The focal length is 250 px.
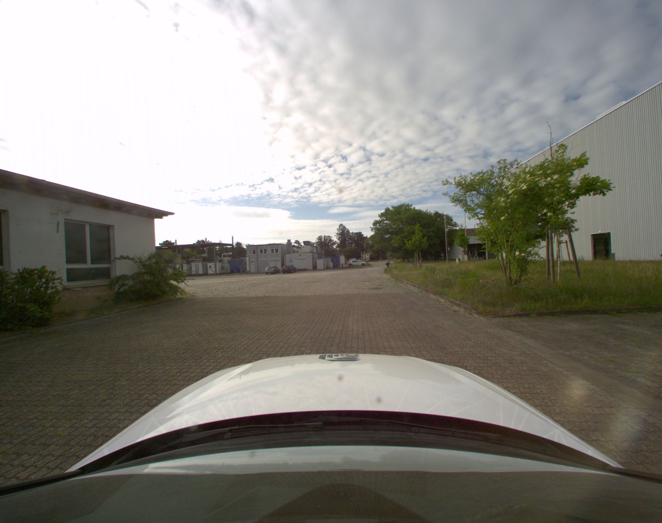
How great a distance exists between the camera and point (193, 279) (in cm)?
1135

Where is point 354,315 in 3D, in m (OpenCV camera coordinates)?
(0.51, 1.51, 6.89)

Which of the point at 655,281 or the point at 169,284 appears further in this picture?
the point at 169,284

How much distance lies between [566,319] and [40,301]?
12686 millimetres

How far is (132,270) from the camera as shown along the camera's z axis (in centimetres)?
1071

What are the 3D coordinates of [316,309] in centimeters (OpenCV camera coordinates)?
(-60, 154, 786)

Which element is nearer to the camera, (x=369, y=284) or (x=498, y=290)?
(x=498, y=290)

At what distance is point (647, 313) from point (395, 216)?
65.3 meters

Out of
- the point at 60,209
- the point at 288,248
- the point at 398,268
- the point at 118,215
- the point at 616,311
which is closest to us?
the point at 616,311

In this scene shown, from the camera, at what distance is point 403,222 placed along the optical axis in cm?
6774

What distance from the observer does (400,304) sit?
818 centimetres

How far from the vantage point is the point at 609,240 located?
86.6 feet

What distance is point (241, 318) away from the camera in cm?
693

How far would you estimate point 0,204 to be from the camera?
681 cm

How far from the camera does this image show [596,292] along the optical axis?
6334 mm

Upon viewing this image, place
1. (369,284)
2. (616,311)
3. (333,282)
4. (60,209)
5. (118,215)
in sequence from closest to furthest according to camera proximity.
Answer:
(616,311) → (60,209) → (118,215) → (369,284) → (333,282)

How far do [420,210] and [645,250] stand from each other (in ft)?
169

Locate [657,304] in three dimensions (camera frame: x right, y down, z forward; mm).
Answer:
(7258, 993, 5579)

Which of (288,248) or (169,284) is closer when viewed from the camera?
(169,284)

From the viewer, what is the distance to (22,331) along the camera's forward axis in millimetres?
6022

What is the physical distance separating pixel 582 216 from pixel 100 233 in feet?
133

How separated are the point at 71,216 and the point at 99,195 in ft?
3.51

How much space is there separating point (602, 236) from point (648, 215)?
572cm
